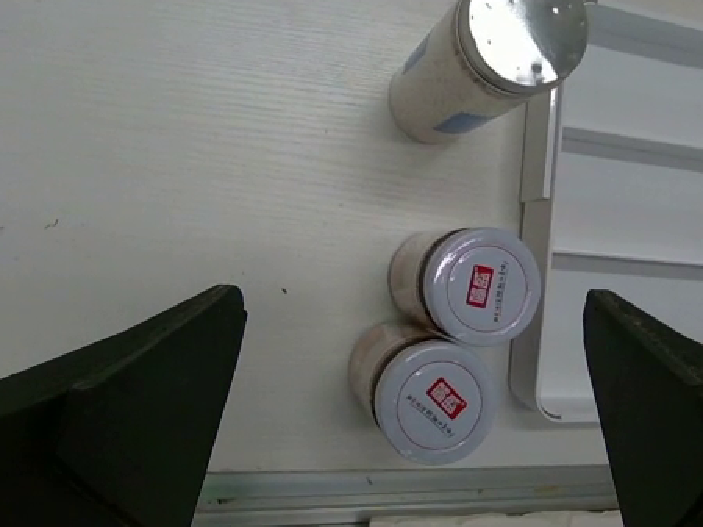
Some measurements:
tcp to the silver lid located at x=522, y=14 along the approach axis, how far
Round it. about 16 cm
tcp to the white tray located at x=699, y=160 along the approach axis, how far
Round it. about 25 cm
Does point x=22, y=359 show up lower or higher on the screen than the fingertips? lower
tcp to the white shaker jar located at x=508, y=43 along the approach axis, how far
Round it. about 15 cm
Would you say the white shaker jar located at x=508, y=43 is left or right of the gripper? right
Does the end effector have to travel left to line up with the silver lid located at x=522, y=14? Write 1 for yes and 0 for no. 0
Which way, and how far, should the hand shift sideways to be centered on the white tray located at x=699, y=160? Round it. 20 cm to the right
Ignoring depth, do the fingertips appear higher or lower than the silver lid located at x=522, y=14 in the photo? lower
